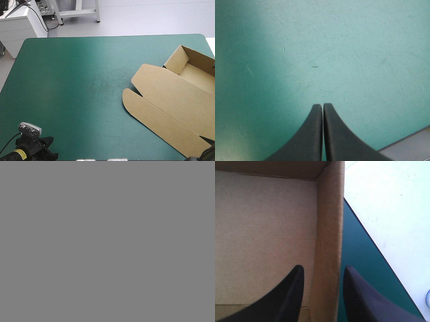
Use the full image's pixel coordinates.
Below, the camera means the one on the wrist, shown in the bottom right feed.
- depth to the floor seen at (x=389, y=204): 24.8 cm.
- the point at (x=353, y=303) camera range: 9.3 cm.
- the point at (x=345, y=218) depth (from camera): 23.8 cm.
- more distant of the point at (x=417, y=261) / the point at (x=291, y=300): The point at (x=417, y=261).
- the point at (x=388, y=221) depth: 25.0 cm.
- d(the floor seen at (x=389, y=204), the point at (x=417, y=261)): 10.1 cm.
